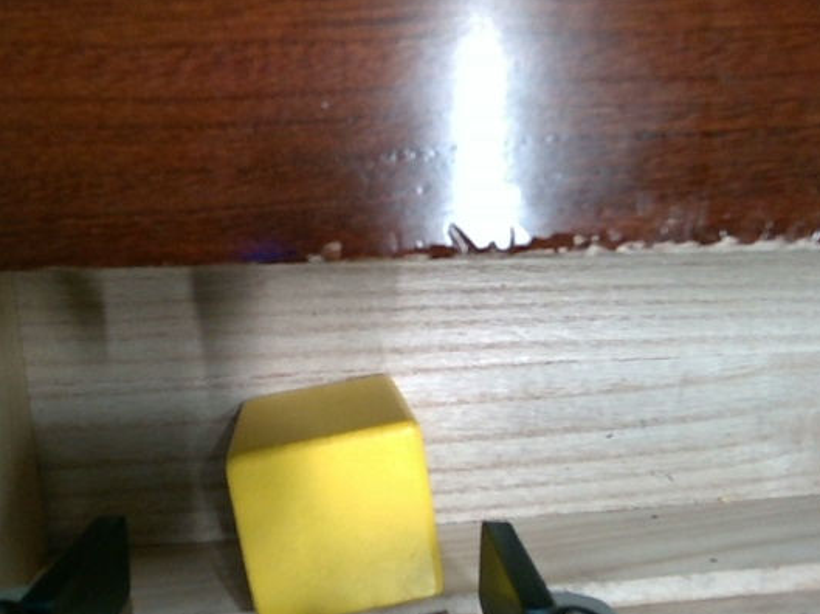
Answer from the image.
Q: What's the actual width across the yellow block in inches? No need to be exact. Write numbers in words.
A: Two inches.
